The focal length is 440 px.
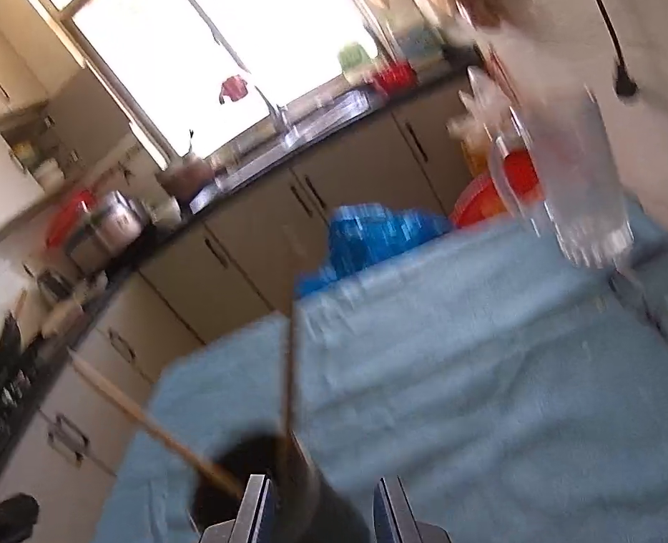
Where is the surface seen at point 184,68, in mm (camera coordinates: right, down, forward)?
(-670, -993, 1837)

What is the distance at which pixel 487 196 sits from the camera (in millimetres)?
865

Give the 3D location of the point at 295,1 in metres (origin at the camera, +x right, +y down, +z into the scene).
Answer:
(-0.154, -1.216, 1.680)

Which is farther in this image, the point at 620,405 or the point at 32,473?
the point at 32,473

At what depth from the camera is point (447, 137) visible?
132.4cm

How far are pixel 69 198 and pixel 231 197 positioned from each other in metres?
1.156

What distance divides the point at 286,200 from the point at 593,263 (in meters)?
1.187

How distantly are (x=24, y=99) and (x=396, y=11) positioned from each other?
1654 millimetres

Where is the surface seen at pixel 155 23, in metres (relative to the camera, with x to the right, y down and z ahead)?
(-0.799, -1.226, 1.726)

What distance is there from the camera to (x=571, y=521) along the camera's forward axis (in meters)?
0.199

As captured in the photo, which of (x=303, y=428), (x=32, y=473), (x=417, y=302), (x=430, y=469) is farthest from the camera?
(x=32, y=473)

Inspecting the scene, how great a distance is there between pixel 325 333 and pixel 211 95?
1759 mm

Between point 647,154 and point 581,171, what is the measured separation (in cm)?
32.6

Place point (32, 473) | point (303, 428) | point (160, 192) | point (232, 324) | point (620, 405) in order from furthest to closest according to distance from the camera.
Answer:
point (160, 192), point (232, 324), point (32, 473), point (303, 428), point (620, 405)

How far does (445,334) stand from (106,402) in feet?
3.856

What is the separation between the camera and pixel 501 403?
0.301 m

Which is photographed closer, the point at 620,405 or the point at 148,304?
the point at 620,405

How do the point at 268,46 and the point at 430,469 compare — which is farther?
the point at 268,46

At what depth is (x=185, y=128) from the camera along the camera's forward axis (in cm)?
197.6

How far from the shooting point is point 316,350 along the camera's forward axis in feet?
1.604

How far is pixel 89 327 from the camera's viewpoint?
4.137 ft

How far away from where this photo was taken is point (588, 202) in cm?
35.0

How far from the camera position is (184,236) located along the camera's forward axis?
1.544 meters
